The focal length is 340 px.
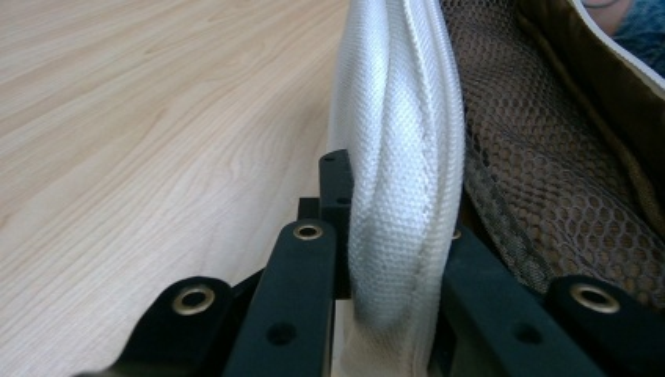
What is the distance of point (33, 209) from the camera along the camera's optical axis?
18.9cm

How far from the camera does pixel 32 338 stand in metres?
0.15

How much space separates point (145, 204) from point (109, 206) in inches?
0.77

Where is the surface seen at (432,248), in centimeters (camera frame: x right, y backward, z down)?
(2.1, -7.1, 1.3)

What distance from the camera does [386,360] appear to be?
0.265 feet

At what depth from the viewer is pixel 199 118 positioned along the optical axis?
25.2 cm

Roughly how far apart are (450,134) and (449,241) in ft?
0.08

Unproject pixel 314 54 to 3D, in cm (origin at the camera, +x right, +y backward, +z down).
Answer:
(-1.6, -32.9, -13.0)

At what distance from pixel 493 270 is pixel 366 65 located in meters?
0.06

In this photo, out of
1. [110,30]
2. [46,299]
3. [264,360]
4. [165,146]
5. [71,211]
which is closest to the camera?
[264,360]

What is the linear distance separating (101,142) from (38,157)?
0.04m

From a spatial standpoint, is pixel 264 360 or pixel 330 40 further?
pixel 330 40

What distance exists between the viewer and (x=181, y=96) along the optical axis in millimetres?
263

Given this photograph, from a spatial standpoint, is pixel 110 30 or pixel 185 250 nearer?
pixel 185 250

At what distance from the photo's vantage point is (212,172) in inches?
8.86

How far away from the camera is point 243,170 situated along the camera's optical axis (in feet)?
0.75

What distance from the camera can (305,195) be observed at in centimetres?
22.5

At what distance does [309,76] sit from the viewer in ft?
1.00

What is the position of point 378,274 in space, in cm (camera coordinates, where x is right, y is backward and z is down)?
(1.1, -7.6, 1.9)

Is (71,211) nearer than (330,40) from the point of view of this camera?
Yes

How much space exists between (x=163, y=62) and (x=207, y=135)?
9.5 cm

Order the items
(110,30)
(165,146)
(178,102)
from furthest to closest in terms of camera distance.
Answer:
(110,30)
(178,102)
(165,146)

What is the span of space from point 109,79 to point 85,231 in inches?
5.37
